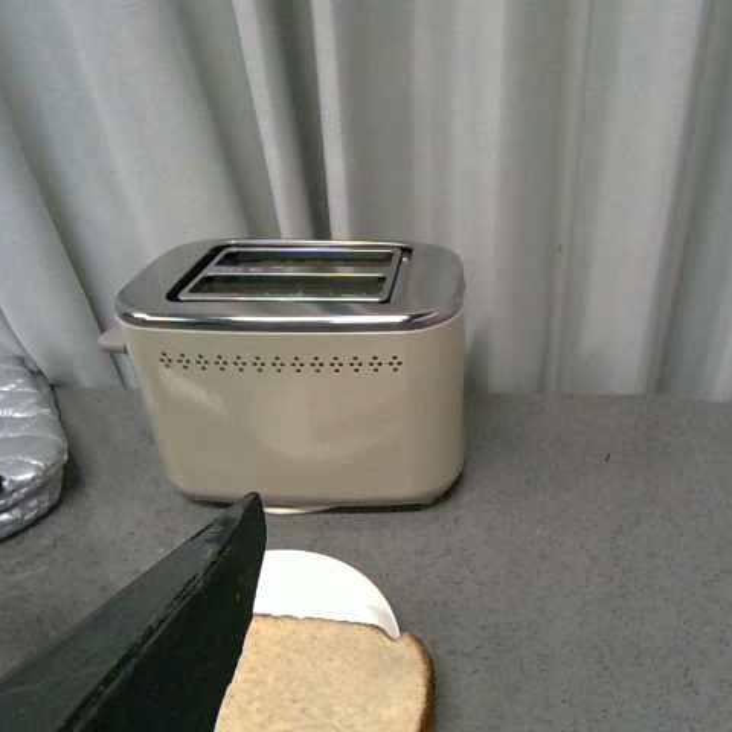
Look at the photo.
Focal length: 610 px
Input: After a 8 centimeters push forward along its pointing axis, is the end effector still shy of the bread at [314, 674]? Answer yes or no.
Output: yes
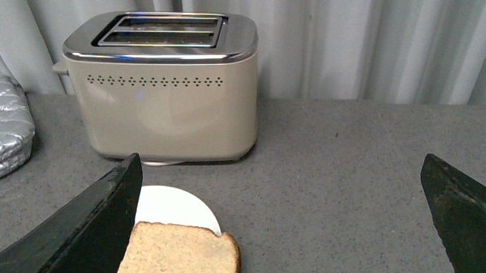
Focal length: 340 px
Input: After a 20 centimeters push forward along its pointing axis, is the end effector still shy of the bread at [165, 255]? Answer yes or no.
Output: no
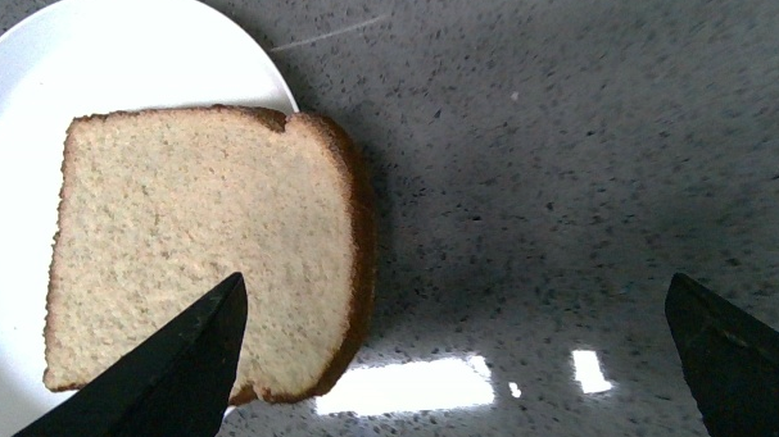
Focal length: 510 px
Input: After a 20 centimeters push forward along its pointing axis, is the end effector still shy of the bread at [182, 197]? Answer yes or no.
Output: no
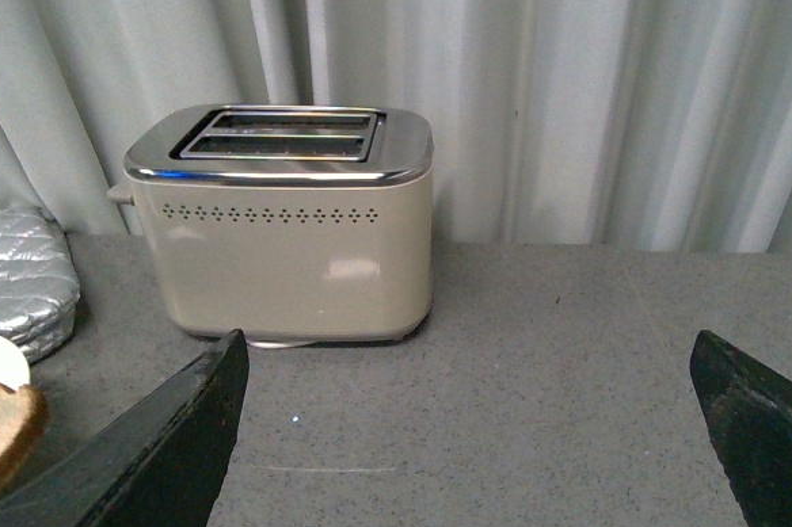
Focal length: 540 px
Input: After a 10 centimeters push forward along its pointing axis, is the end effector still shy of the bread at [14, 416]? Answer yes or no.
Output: yes
